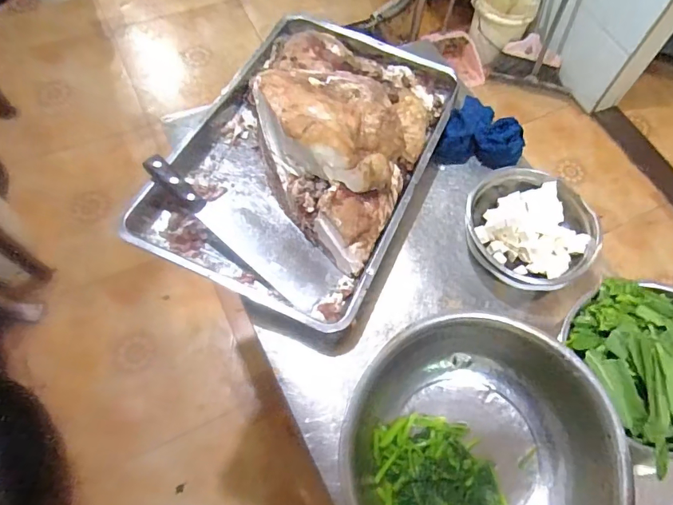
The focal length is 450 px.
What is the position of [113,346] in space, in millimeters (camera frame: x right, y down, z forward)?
(-696, 296, 1429)

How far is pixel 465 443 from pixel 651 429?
23.2cm

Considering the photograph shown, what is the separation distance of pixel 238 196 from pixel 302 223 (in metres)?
0.122

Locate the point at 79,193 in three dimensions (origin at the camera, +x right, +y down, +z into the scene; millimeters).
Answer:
(-921, -208, 1676)

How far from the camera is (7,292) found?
140.4cm

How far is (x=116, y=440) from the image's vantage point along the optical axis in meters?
1.314

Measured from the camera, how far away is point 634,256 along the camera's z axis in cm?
163.2

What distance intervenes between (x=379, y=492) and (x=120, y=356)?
3.654 ft

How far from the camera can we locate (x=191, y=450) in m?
1.310

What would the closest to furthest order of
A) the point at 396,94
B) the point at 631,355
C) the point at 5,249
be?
the point at 631,355 < the point at 396,94 < the point at 5,249

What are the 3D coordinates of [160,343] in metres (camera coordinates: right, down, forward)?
(-0.558, 0.290, 1.441)

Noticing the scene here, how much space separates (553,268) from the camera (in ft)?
2.359

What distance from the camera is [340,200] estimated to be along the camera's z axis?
687mm

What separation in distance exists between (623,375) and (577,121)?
1.638m

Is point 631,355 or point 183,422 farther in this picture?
point 183,422

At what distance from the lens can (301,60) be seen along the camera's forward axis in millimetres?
861

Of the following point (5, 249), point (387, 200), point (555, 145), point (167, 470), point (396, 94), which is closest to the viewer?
point (387, 200)

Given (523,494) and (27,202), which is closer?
(523,494)

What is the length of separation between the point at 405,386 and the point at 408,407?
0.036 metres

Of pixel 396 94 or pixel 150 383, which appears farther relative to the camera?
pixel 150 383

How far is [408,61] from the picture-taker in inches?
35.85

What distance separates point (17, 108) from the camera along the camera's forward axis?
1.846 m

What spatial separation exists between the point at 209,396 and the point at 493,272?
3.334ft
